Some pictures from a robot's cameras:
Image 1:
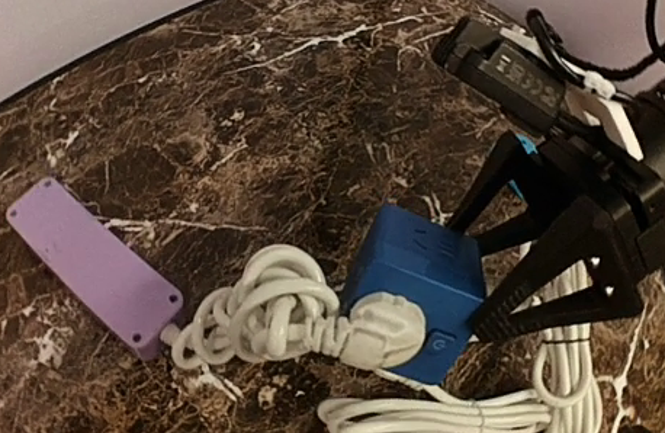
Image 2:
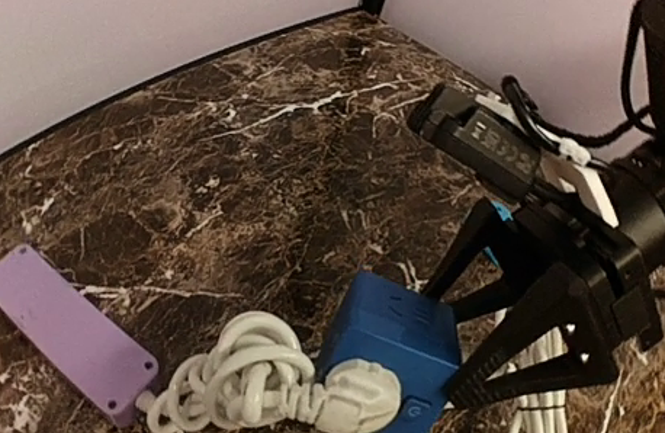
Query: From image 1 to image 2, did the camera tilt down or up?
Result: up
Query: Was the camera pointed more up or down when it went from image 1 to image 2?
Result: up
